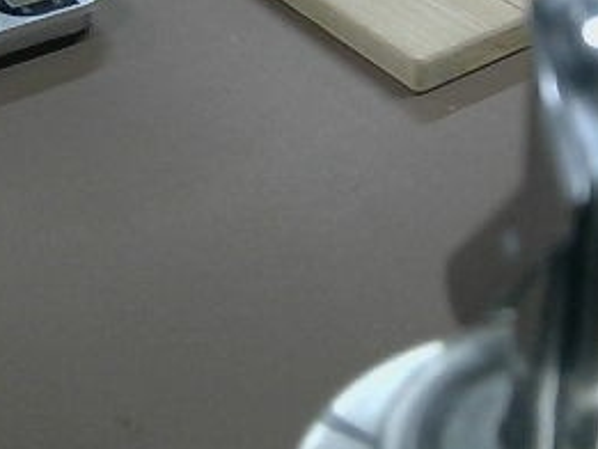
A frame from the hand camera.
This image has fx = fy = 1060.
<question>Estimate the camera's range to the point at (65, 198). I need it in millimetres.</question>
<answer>413 mm.</answer>
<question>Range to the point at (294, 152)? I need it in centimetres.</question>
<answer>42.2 cm.</answer>
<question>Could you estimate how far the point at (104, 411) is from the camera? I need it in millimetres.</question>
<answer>330 mm.</answer>
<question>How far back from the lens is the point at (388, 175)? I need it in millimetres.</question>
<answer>404 mm.</answer>
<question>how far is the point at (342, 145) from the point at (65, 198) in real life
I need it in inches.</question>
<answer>4.2 in.</answer>
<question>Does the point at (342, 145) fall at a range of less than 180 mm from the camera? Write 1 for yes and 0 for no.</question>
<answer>0</answer>
